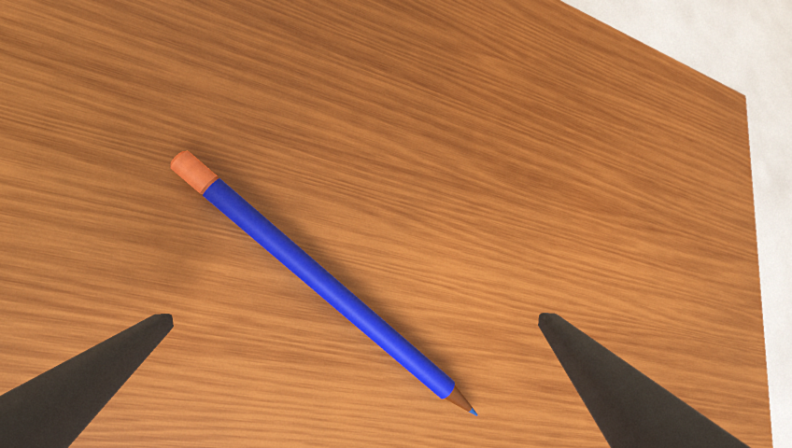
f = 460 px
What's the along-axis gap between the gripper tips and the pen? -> Estimated 2.8 centimeters.
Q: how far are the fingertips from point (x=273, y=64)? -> About 10.3 centimeters from point (x=273, y=64).
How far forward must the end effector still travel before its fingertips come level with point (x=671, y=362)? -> Close to 8.1 centimeters.
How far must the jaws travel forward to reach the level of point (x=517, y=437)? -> 3.8 centimeters along the approach axis.
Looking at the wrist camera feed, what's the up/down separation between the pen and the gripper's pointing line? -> 0.2 centimeters up in the tool frame.
